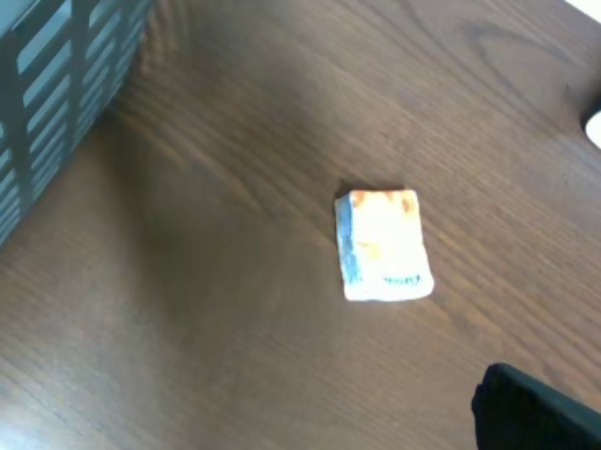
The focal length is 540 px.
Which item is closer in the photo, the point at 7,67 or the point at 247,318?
the point at 7,67

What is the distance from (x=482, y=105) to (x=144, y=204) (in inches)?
11.83

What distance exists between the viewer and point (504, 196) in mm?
465

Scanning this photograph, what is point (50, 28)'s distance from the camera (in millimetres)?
177

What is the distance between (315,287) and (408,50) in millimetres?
223

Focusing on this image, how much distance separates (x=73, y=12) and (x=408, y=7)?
382 mm

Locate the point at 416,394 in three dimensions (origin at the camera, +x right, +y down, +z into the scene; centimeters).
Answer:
(7.8, 11.7, 39.3)

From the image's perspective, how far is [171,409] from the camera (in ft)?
1.076

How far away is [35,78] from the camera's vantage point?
162 millimetres

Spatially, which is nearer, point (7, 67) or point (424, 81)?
point (7, 67)

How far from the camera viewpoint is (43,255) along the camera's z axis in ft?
1.046

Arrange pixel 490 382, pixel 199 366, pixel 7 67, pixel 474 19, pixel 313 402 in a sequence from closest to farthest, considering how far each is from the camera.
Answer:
1. pixel 490 382
2. pixel 7 67
3. pixel 199 366
4. pixel 313 402
5. pixel 474 19

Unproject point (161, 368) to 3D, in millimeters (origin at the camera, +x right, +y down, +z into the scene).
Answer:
(-88, 90, 331)

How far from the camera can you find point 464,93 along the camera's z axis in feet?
1.566

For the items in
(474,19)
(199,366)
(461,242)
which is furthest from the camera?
(474,19)

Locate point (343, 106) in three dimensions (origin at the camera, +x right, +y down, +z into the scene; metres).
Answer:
(0.032, -0.093, 0.430)

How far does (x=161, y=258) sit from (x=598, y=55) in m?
0.457

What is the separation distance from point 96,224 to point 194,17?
180mm

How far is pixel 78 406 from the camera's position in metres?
0.308

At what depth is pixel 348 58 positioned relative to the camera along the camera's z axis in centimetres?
44.3

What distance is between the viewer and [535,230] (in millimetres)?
467

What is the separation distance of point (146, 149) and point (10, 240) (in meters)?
0.108

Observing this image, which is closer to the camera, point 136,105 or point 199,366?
point 199,366
